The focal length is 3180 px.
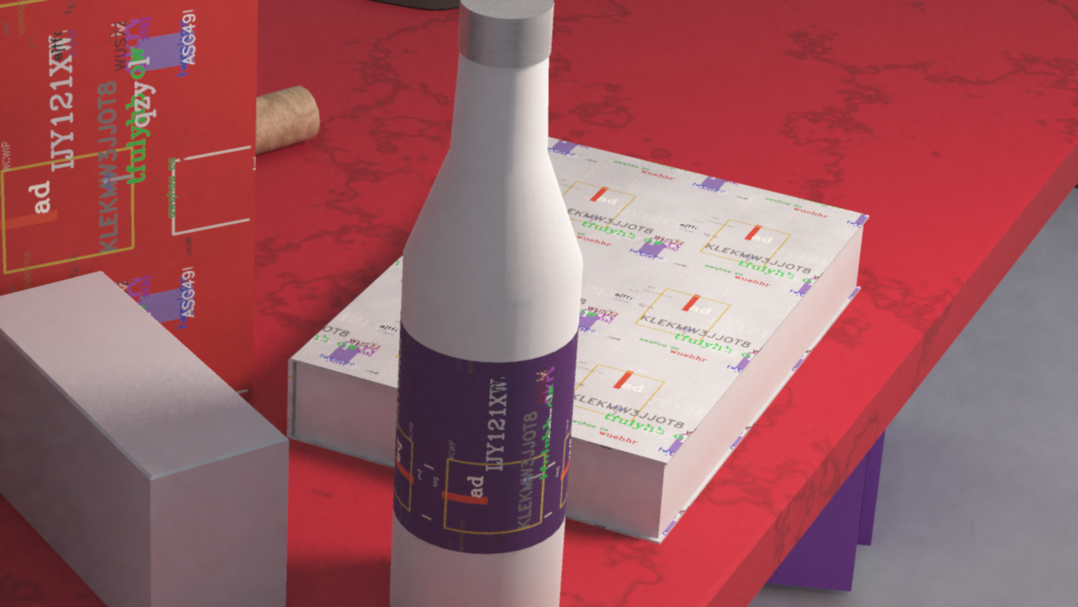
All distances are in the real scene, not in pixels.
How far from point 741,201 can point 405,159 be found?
0.578 ft

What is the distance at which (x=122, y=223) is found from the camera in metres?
1.17

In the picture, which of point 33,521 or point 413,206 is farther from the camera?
point 413,206

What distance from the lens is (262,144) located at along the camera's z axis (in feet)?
4.63

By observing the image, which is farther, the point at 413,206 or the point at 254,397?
the point at 413,206

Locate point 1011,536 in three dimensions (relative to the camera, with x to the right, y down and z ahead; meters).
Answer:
(0.377, 0.186, 2.531)

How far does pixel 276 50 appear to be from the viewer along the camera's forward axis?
1.53m

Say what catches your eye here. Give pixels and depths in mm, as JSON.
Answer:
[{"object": "bottle", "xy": [488, 338], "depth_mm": 1037}]

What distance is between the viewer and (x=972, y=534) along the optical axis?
8.303 feet

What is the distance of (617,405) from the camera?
118.0cm

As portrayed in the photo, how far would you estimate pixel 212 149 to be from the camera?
3.856ft

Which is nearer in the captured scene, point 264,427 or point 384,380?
point 264,427

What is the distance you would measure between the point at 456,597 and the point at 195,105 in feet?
0.70

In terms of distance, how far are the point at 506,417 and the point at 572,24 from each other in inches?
21.67

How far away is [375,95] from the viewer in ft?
4.88

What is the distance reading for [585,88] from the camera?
150.7cm

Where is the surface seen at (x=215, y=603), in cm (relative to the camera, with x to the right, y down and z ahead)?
(-11.1, 10.3, 109.1)

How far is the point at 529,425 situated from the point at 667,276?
22.6cm
